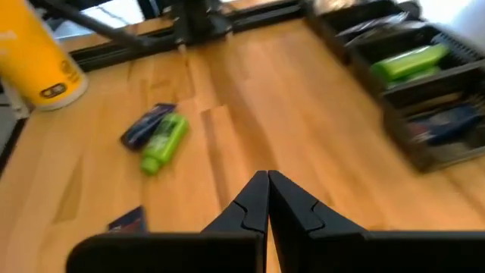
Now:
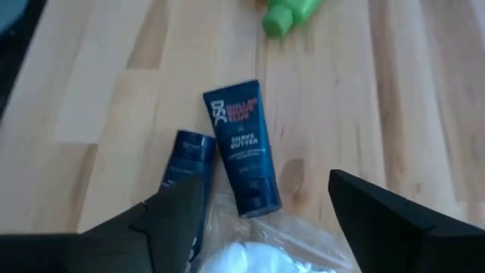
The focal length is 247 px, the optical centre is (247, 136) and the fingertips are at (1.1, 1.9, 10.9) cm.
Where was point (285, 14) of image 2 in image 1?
[151, 163]
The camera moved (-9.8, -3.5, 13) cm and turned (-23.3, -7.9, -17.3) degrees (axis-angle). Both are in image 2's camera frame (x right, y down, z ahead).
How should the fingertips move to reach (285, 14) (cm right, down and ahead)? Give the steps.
Same point in image 1: (151, 163)
Lens distortion: small
Without the rotation = (151, 163) rotated by (23.3, 7.9, 17.3) degrees = (196, 37)
Disparity in x = 196 − 285 = -89 px
Pixels from centre = 196 − 247 = -51 px
Depth = (focal length × move right − pixels from centre × move ahead) ÷ disparity = (247 × (-9.8) − (-51) × 13) ÷ (-89) = (-2420.6 − (-663)) ÷ (-89) = -1757.6 ÷ (-89) = 19.7 cm
Right of the camera = (x − centre x) × depth ÷ focal length = (285 − 247) × 19.7 ÷ 247 = 3.0 cm
Down from the camera = (y − centre y) × depth ÷ focal length = (14 − 136) × 19.7 ÷ 247 = -9.7 cm
From the fingertips = (right, down, depth) − fingertips = (3.0, -9.7, 19.7) − (1.1, 1.9, 10.9) = (1.9, -11.6, 8.8) cm
Would closing now pinch that exact spot? no
